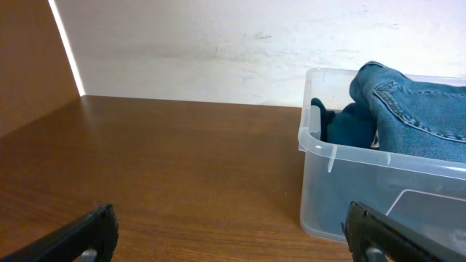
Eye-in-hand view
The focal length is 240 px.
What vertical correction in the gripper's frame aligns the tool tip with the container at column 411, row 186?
Move 59mm down.
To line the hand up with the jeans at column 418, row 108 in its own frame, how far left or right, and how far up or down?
It's 215mm right and 24mm down.
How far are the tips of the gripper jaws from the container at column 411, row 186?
Close to 188mm.
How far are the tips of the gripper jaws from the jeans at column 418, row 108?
Close to 286mm.
